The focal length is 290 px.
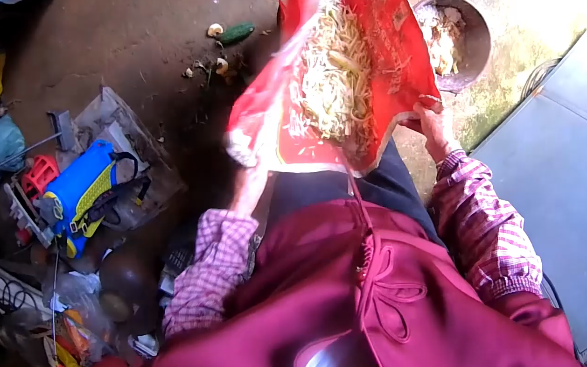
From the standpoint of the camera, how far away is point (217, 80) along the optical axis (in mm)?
1072

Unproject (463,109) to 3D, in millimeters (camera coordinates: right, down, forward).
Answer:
(699, -306, 1018)

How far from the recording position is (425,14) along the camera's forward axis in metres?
0.768

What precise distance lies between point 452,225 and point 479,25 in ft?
2.383

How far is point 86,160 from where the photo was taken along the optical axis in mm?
988

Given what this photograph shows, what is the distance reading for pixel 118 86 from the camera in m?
1.074

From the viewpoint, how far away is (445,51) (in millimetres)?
832

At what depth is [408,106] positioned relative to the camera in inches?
19.63

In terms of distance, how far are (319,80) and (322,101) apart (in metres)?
0.066

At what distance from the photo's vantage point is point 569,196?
53.9 cm

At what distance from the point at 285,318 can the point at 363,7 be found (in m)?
0.803

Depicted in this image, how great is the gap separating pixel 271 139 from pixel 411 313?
0.426 m

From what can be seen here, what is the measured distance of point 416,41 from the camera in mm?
490

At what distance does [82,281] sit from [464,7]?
1973mm

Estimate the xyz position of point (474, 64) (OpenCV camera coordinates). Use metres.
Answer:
(0.597, -0.404, 0.768)

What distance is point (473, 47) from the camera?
30.22 inches

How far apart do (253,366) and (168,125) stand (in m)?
1.210

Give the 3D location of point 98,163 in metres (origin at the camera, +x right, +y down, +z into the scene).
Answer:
(-0.831, -0.076, 1.011)
